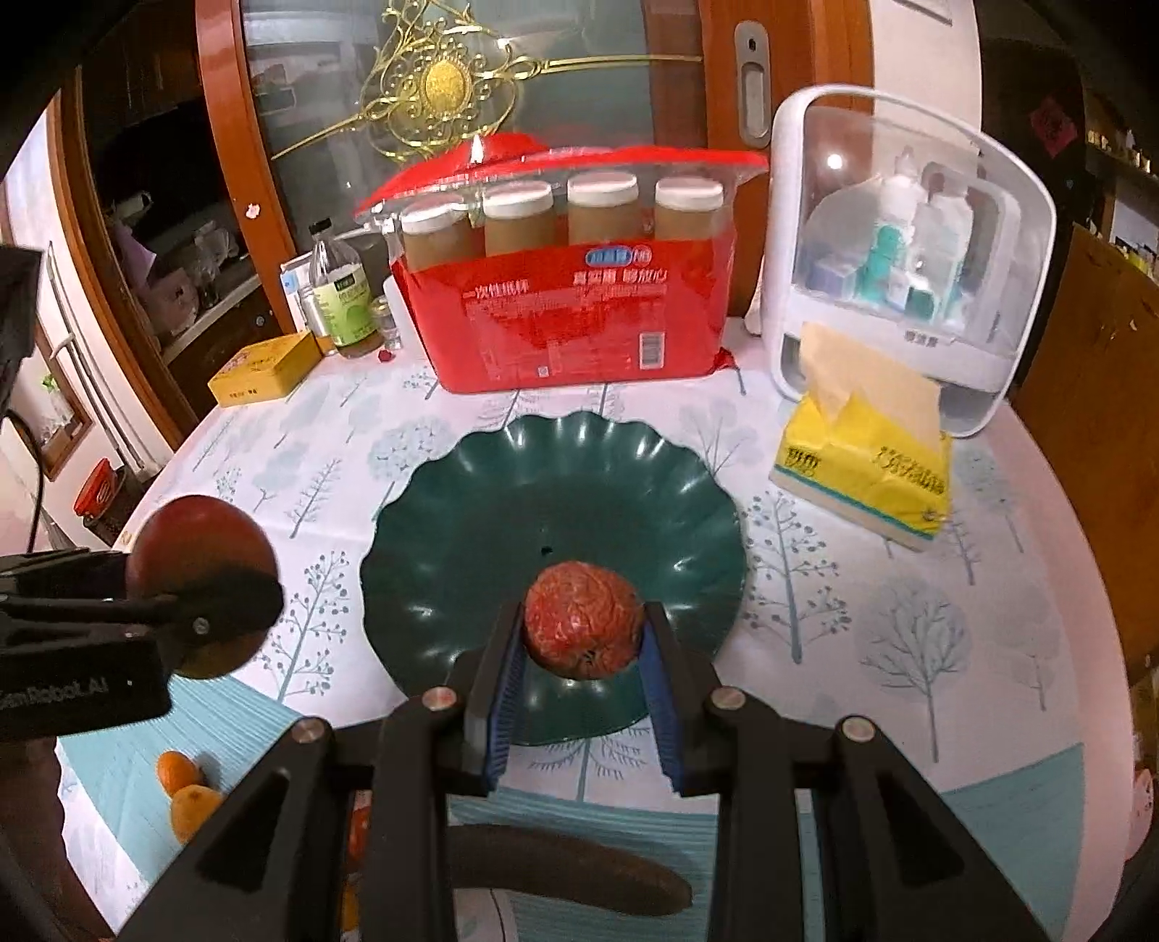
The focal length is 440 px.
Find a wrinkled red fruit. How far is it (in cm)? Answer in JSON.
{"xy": [584, 620], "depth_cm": 10.3}
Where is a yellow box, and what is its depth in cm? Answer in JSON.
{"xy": [265, 370], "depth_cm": 46.0}
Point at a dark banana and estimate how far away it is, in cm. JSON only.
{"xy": [566, 867], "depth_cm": 14.4}
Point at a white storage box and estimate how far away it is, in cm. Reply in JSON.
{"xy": [906, 254], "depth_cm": 26.4}
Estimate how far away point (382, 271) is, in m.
0.488
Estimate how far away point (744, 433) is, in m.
0.351
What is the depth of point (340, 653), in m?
0.252
